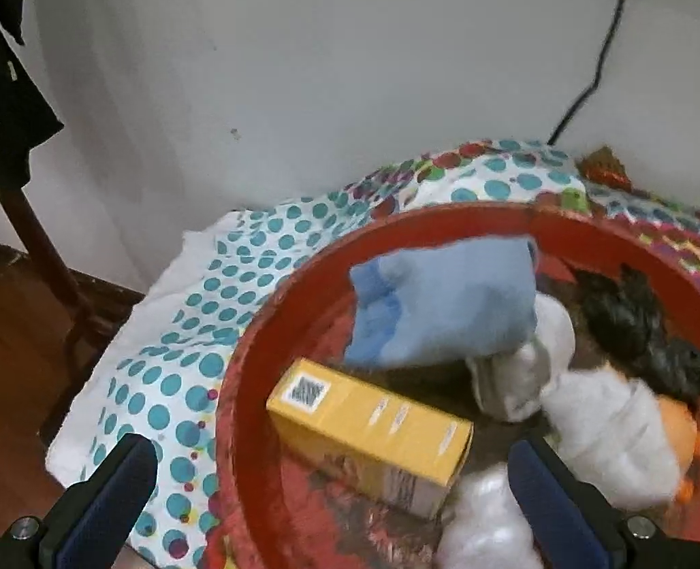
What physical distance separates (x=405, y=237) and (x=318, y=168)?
0.32 metres

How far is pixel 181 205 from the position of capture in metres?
0.77

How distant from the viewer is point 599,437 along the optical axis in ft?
0.44

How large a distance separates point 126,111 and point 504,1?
2.158 feet

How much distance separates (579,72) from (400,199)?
24.4cm

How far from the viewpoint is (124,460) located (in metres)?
0.08

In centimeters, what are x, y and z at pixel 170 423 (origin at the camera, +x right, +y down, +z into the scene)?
(-16.5, 12.6, 34.7)

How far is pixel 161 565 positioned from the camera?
281 millimetres

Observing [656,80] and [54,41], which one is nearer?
[656,80]

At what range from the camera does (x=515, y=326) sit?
162 mm

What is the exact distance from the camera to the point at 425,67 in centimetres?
42.7

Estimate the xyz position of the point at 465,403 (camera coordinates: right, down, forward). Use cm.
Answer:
(6.5, 6.6, 22.2)

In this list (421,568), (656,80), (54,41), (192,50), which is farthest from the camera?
(54,41)

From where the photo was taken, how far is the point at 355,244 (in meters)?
0.29

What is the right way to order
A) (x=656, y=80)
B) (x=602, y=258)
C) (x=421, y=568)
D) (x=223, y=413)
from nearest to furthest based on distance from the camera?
(x=421, y=568) → (x=223, y=413) → (x=602, y=258) → (x=656, y=80)

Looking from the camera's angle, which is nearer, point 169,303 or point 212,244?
point 169,303

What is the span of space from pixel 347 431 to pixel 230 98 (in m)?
0.55

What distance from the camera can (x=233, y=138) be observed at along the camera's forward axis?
0.61 m

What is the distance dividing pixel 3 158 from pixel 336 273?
0.58 meters

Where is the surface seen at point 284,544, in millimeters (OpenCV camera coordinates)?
(-30, 122, 170)

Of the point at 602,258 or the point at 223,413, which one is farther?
the point at 602,258

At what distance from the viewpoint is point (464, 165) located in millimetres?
391

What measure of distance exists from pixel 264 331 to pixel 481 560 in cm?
16.4
